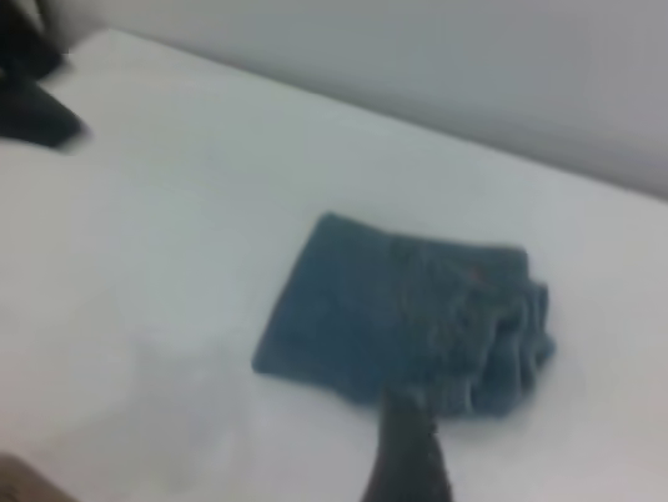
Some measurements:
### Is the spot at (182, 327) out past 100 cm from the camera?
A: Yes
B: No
B

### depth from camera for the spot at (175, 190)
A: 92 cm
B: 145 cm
A

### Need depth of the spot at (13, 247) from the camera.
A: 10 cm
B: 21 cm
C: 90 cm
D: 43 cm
C

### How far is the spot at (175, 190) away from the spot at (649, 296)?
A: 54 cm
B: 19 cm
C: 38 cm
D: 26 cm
A

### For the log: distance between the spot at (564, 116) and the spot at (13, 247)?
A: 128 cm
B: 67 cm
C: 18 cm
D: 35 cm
B

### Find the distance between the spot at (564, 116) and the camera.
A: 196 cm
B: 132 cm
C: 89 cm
C

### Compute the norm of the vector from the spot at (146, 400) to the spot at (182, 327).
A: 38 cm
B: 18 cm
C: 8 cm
C

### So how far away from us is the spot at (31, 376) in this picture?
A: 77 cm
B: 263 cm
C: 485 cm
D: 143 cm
A

